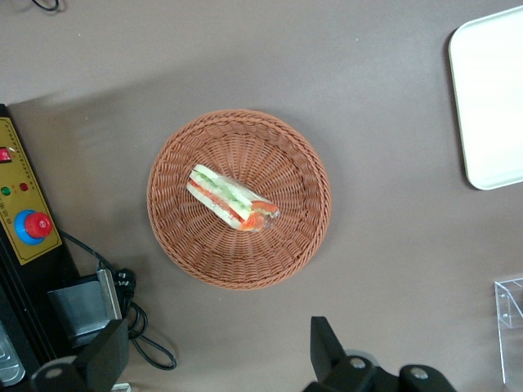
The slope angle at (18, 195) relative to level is 87 degrees.
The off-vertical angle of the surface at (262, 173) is 86 degrees.
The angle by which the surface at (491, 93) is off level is 1 degree.
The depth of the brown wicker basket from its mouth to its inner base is 0.043 m.
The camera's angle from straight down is 10 degrees.
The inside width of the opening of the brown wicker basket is 0.267 m.
